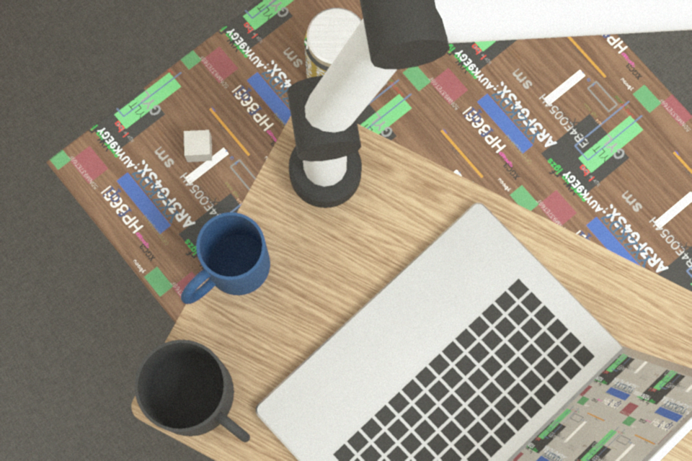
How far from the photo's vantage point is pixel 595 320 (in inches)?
50.75

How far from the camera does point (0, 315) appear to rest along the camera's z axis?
207.8 centimetres

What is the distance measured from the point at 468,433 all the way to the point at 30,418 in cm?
101.3

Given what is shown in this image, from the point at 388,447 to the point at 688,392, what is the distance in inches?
12.06

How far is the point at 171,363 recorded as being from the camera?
128.3cm

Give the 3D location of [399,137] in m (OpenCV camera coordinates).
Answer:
(0.058, -0.100, 1.341)

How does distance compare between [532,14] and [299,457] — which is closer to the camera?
[532,14]

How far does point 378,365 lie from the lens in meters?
1.277

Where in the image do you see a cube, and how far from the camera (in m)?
[197, 145], 1.309 m

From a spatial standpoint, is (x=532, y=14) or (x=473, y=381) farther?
(x=473, y=381)

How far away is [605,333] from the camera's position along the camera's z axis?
128.6 centimetres

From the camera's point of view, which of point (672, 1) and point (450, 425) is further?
point (450, 425)

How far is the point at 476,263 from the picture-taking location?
130.0 centimetres

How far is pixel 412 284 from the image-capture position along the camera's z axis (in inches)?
50.97

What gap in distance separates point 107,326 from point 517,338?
97.8cm

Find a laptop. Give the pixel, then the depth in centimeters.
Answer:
(478,369), 127.6 centimeters

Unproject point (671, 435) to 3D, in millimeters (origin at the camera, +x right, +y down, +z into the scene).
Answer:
(282, 178, 1086)

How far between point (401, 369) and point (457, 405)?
67 mm

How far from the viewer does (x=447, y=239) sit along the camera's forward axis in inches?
51.38
